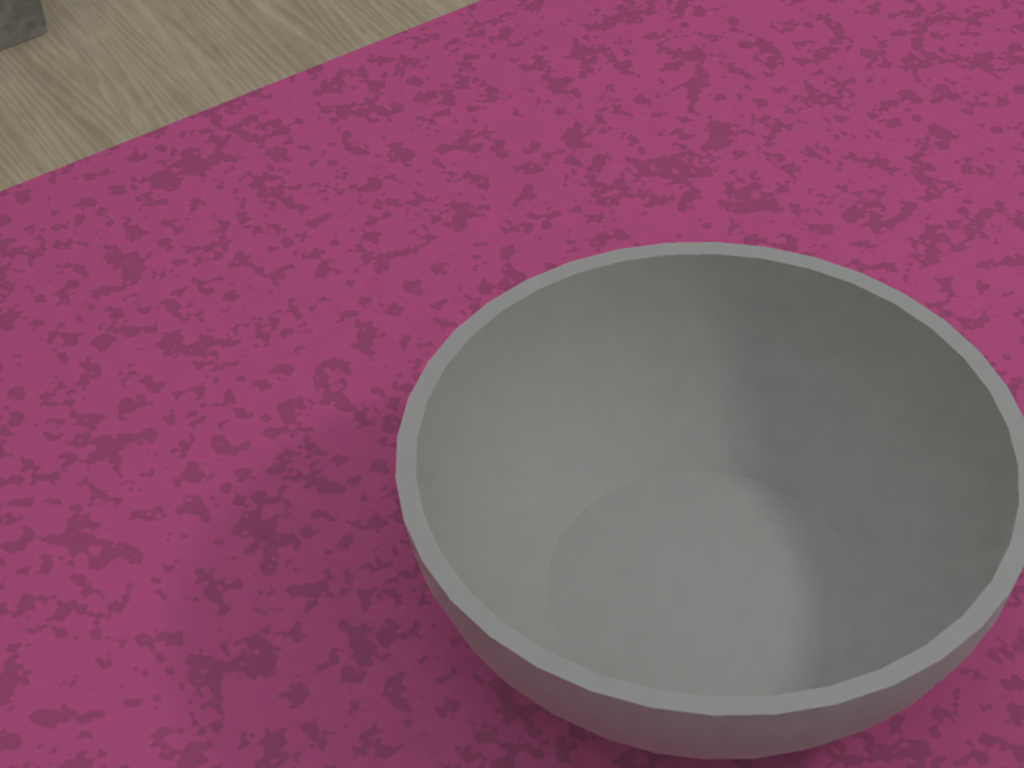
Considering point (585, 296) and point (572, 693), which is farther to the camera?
point (585, 296)

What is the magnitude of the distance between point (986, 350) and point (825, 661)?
82 millimetres

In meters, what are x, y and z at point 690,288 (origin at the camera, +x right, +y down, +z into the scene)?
(0.030, -0.016, 0.325)

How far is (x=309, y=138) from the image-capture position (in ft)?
1.32

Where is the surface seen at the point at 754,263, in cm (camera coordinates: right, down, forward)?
(4.0, -2.0, 32.1)

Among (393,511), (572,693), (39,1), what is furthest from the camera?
(39,1)

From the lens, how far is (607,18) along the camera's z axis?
43.1 centimetres

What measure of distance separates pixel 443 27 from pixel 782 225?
3.78 inches

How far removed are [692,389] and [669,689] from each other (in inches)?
2.22

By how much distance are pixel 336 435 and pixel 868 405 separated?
0.09 m

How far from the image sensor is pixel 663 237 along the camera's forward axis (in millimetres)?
379

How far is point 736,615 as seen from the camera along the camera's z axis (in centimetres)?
30.8

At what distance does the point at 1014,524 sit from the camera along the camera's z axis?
0.28m

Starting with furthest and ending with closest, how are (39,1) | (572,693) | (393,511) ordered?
1. (39,1)
2. (393,511)
3. (572,693)

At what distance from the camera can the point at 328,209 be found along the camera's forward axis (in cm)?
38.6

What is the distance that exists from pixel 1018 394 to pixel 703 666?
0.09 m

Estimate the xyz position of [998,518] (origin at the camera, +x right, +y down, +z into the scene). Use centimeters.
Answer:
(7.3, 2.0, 29.2)

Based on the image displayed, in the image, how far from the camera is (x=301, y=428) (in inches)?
13.55

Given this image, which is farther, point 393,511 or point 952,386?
point 393,511

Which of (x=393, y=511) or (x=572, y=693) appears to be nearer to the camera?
(x=572, y=693)

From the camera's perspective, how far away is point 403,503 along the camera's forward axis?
28.4 centimetres

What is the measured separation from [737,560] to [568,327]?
4.7 centimetres

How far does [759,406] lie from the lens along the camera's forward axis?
33.0 centimetres
